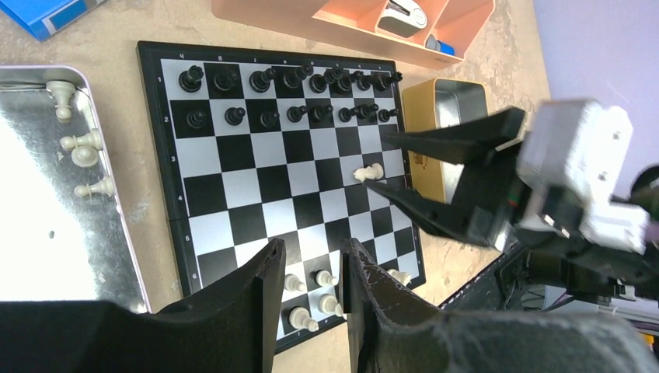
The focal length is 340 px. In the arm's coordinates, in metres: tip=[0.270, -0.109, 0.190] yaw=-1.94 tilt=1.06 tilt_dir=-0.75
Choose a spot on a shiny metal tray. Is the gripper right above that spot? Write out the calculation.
Shiny metal tray: pixel (67, 254)
Spot straight below the gripper: (218, 236)
Offset right in the picture ~ -0.103 m
Offset up in the picture ~ -0.012 m
Picture right, in the arm's axes = (cos(yaw), sin(yaw)) = (cos(-1.94), sin(-1.94)) = (-0.361, -0.933)
Picture up, in the arm's axes = (-sin(yaw), cos(yaw)) = (0.933, -0.361)
Move = offset right * picture right + offset up * picture up = -0.103 * (-0.361, -0.933) + (-0.012) * (0.933, -0.361) = (0.026, 0.100) m
New position = tip + move = (0.270, -0.109) + (0.026, 0.100) = (0.296, -0.009) m
Distance to move = sqrt(0.026**2 + 0.100**2) = 0.103 m
Lined up (within 0.02 m)? 0.103 >= 0.02, so no
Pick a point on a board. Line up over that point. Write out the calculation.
Board: pixel (259, 183)
Spot straight below the gripper: (218, 236)
Offset right in the picture ~ 0.035 m
Offset up in the picture ~ 0.049 m
Picture right, in the arm's axes = (cos(yaw), sin(yaw)) = (cos(-1.94), sin(-1.94)) = (-0.361, -0.933)
Picture up, in the arm's axes = (-sin(yaw), cos(yaw)) = (0.933, -0.361)
Move = offset right * picture right + offset up * picture up = 0.035 * (-0.361, -0.933) + 0.049 * (0.933, -0.361) = (0.033, -0.050) m
New position = tip + move = (0.270, -0.109) + (0.033, -0.050) = (0.303, -0.159) m
Distance to move = sqrt(0.033**2 + (-0.050)**2) = 0.060 m
Lined up to begin with (within 0.02 m)? 0.060 >= 0.02, so no
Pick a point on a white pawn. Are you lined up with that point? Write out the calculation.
White pawn: pixel (301, 320)
Spot straight below the gripper: (218, 236)
Offset right in the picture ~ 0.079 m
Offset up in the picture ~ -0.079 m
Picture right, in the arm's axes = (cos(yaw), sin(yaw)) = (cos(-1.94), sin(-1.94)) = (-0.361, -0.933)
Picture up, in the arm's axes = (-sin(yaw), cos(yaw)) = (0.933, -0.361)
Move = offset right * picture right + offset up * picture up = 0.079 * (-0.361, -0.933) + (-0.079) * (0.933, -0.361) = (-0.102, -0.045) m
New position = tip + move = (0.270, -0.109) + (-0.102, -0.045) = (0.168, -0.154) m
Distance to move = sqrt((-0.102)**2 + (-0.045)**2) = 0.111 m
Lined up (within 0.02 m)? 0.111 >= 0.02, so no
